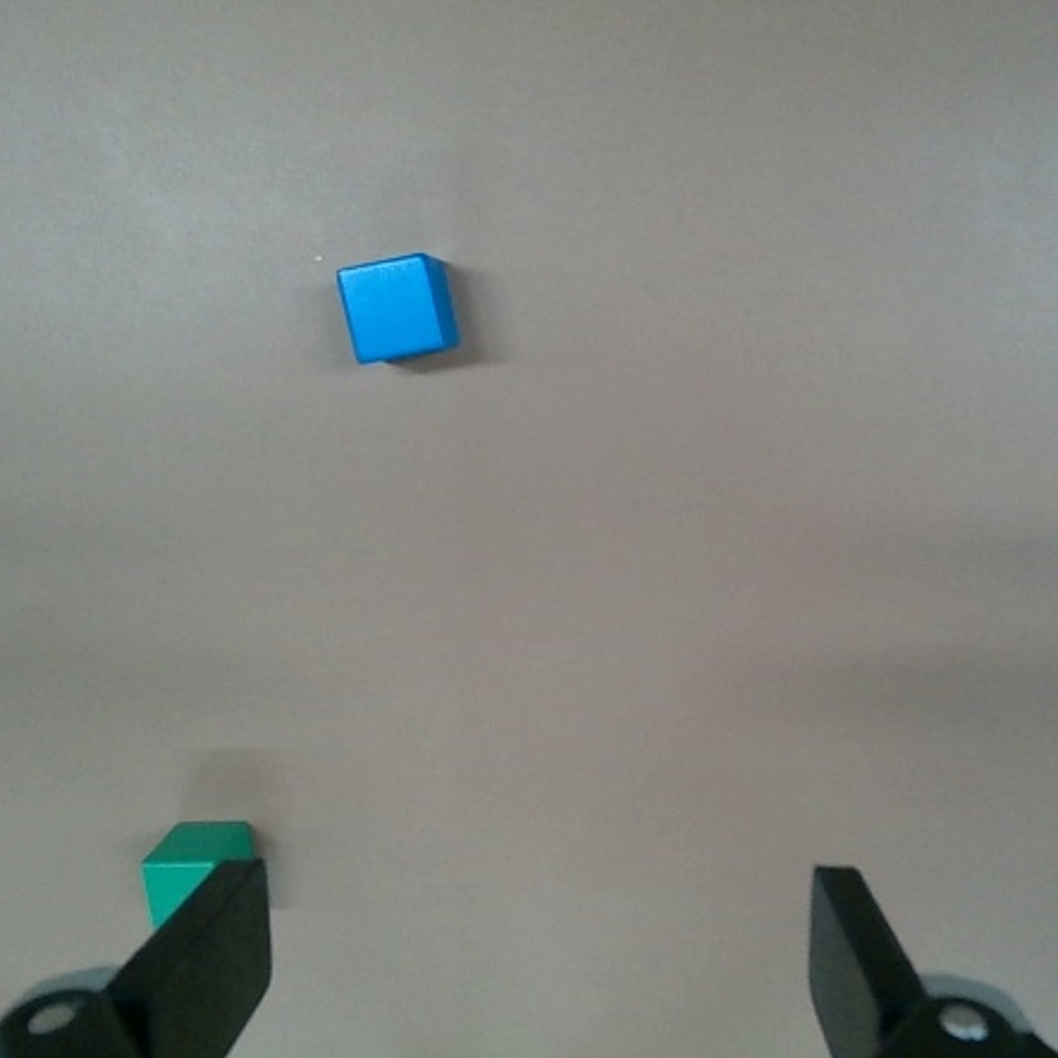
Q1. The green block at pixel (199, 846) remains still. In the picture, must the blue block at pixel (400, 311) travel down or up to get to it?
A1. Down.

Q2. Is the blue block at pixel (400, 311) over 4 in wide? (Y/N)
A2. N.

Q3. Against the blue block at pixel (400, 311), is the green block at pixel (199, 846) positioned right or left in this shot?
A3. Left.

